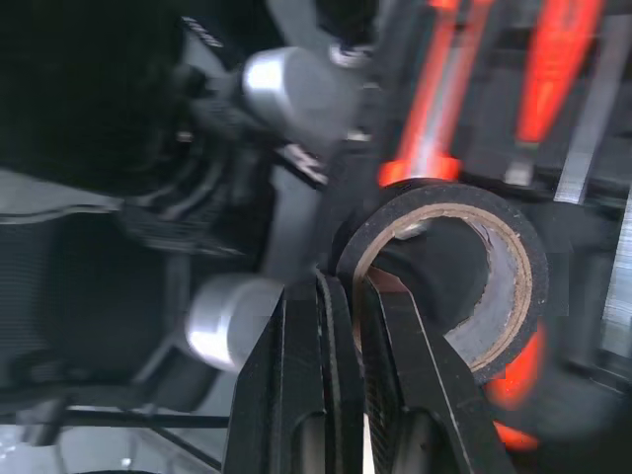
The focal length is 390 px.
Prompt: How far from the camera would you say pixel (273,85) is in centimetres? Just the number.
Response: 35

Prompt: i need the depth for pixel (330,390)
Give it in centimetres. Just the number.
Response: 6

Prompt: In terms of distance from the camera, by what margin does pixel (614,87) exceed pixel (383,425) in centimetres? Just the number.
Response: 9

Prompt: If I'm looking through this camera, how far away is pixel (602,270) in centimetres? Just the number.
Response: 14

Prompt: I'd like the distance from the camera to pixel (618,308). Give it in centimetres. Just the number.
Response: 14

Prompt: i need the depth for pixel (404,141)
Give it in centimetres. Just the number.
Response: 18

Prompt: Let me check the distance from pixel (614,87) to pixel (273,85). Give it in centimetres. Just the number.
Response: 26

